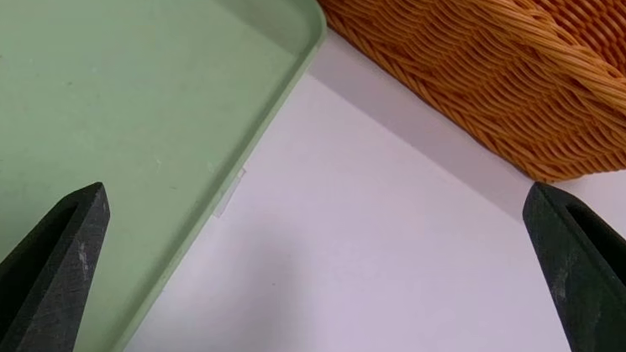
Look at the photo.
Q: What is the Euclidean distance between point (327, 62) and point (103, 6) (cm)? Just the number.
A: 12.3
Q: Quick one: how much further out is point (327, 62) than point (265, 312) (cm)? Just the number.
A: 10.4
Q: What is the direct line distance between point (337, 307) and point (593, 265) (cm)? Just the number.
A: 14.7
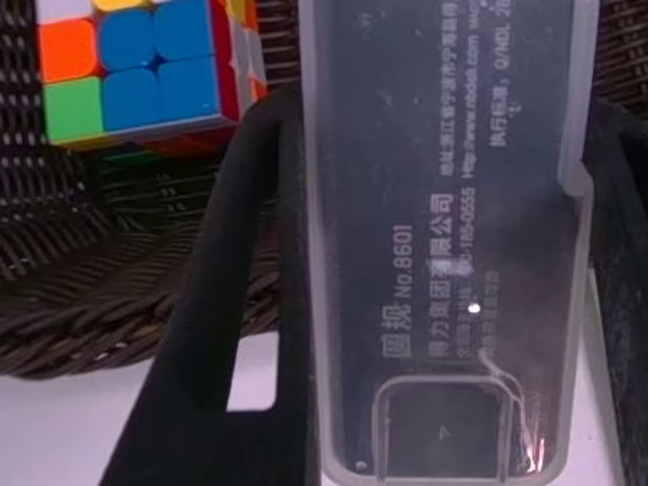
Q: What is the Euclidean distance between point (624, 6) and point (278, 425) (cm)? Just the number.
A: 27.4
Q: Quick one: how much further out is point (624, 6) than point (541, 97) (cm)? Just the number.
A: 20.9
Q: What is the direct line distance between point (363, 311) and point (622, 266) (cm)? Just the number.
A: 3.7
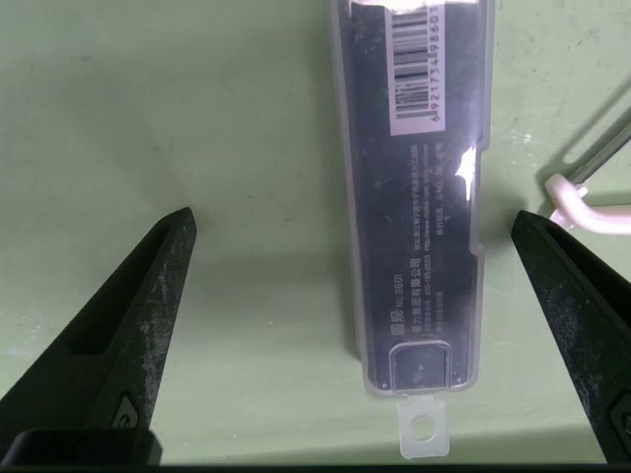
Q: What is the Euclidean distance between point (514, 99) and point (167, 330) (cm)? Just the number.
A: 10.1
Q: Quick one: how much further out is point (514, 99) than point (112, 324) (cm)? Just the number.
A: 2.5
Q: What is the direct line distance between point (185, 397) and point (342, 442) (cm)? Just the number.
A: 5.9
